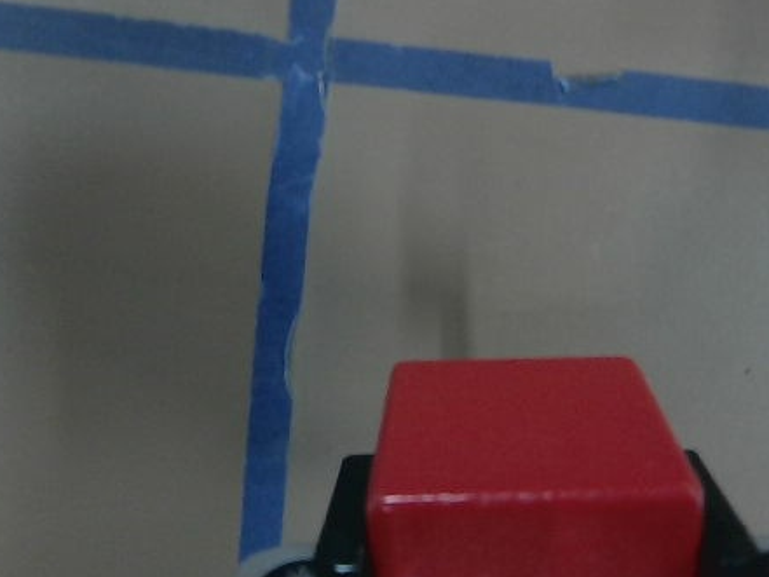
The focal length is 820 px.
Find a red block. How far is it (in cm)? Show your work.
Position in the image: (537, 490)
Endpoints: (370, 490), (700, 490)
Span in the image = 700 - 370 = 330 px
True span ≈ 4.7 cm
Distance = focal length · true span / span in the image = 820 · 4.7 / 330 = 11.7 cm
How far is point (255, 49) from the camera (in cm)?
17.4
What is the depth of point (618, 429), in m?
0.132
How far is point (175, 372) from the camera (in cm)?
18.9
